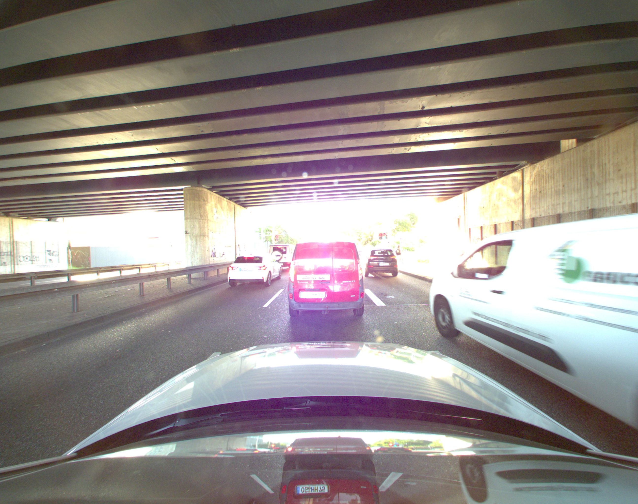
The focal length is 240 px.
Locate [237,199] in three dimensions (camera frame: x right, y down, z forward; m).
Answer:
(-6.11, -3.60, 16.97)

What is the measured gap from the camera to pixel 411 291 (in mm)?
8608

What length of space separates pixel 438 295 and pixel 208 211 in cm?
1225

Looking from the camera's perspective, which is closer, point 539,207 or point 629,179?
point 629,179

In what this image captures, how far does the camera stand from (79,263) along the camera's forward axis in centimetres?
2718

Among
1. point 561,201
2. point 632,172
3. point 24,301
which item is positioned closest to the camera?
point 24,301

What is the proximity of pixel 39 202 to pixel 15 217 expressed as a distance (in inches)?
305

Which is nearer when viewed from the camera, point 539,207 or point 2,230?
point 539,207

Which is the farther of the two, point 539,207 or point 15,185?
point 15,185

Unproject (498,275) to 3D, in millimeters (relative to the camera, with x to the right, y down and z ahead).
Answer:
(2187, 306, 2980)

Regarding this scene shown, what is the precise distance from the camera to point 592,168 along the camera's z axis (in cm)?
756

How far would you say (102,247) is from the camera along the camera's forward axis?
28.3 meters

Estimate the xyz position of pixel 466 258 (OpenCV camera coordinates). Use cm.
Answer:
(220, 12, 366)

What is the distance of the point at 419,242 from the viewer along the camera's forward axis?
6600cm

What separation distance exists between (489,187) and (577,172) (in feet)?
14.3

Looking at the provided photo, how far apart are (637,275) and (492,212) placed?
12470 millimetres

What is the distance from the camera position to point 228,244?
51.2 feet

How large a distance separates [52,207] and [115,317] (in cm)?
2102

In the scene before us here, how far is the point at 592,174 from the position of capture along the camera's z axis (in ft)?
24.8

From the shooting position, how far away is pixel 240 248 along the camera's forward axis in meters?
17.5

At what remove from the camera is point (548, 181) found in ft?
29.8

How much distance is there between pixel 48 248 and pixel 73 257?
572 centimetres

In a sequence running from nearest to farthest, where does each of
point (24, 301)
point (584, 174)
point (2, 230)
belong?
point (24, 301) < point (584, 174) < point (2, 230)
